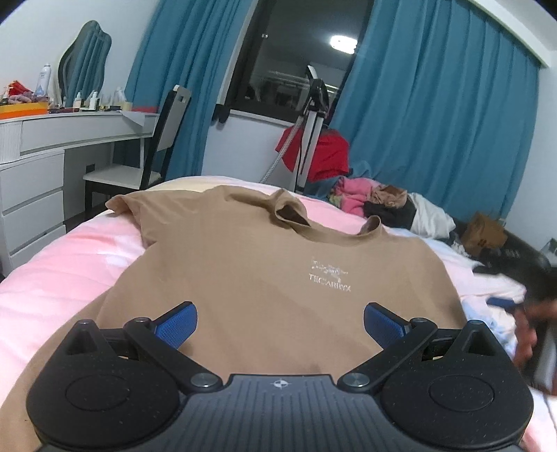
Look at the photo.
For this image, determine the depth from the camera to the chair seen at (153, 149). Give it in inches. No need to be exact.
The camera is 44 inches from the chair seen at (153, 149).
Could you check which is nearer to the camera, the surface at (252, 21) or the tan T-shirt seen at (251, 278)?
The tan T-shirt seen at (251, 278) is nearer.
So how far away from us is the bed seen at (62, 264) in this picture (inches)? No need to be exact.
Looks like 9 inches.
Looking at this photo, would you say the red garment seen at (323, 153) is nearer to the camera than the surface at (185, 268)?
No
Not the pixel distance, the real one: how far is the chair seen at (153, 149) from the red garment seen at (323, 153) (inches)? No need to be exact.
Close to 35 inches.
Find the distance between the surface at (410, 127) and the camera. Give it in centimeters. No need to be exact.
Around 148 centimeters.
